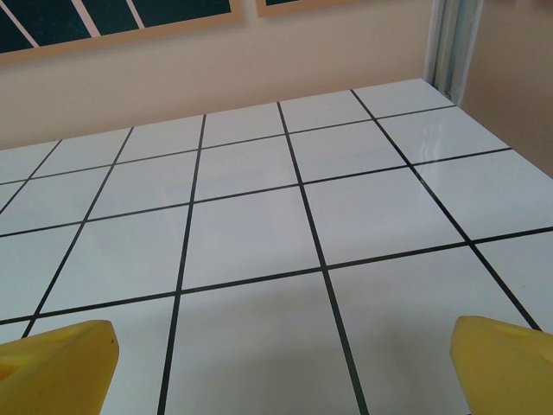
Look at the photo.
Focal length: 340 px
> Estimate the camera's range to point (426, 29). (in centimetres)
44.4 centimetres
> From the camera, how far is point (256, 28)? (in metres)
0.419 metres
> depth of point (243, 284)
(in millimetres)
229 millimetres
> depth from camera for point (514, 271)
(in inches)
8.2 inches
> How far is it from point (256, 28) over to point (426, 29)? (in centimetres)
22.4 centimetres
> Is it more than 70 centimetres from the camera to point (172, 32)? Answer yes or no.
No
